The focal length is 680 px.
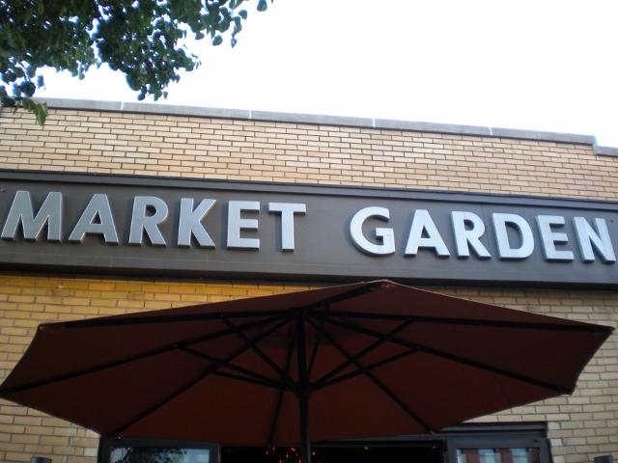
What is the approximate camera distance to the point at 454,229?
6.19m

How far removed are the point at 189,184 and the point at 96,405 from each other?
2730mm

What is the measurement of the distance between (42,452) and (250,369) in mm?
2279

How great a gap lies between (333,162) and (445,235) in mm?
1275

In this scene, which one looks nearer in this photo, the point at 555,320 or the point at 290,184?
the point at 555,320

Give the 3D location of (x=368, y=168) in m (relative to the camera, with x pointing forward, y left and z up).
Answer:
(6.58, -0.57, 0.61)

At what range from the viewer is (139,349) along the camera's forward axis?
326 cm

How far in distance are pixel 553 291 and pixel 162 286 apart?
358 cm

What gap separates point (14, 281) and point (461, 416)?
381cm

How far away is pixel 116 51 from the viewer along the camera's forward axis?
5.32 m

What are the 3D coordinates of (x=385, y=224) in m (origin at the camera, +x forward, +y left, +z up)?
(6.17, -0.69, 0.07)

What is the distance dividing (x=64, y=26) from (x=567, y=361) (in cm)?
407

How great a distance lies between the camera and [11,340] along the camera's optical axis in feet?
18.0

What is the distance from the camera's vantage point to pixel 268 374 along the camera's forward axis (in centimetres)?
396

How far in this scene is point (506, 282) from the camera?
20.1 feet

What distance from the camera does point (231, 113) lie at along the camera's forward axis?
6.62 metres

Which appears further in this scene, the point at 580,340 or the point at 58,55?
the point at 58,55

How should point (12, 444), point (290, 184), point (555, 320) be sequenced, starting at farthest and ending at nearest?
point (290, 184) > point (12, 444) > point (555, 320)

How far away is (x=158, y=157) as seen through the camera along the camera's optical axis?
629 cm

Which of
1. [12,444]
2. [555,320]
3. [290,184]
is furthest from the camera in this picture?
[290,184]

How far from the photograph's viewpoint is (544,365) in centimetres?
340

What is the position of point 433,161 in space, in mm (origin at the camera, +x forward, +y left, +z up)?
(6730, -1225, 691)

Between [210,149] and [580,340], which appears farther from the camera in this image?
[210,149]
